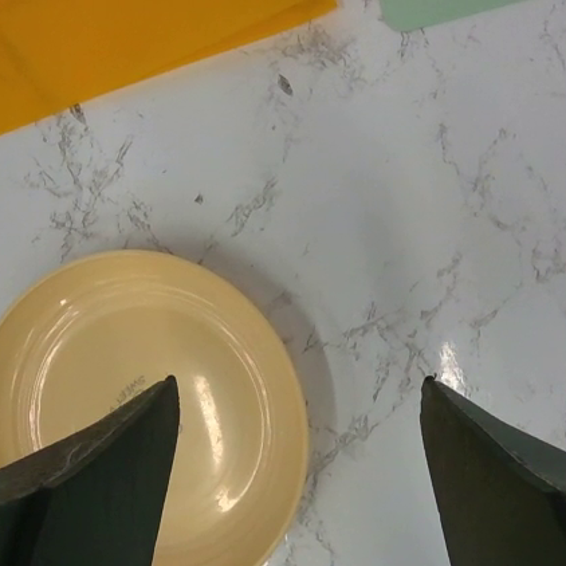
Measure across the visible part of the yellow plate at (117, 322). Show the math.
Real size ≈ 19.1 cm
Edges: (13, 305), (288, 527)
Size in the image = √((288 - 13)² + (527 - 305)²) = 353 px
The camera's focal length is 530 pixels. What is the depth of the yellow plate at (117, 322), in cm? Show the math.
Depth = focal length × real size / size in the image = 530 × 19.1 / 353 = 28.7 cm
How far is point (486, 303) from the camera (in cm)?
27.9
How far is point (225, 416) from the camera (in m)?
0.297
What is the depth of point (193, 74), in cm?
30.3
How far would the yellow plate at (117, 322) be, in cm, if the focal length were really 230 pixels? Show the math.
Depth = focal length × real size / size in the image = 230 × 19.1 / 353 = 12.4 cm
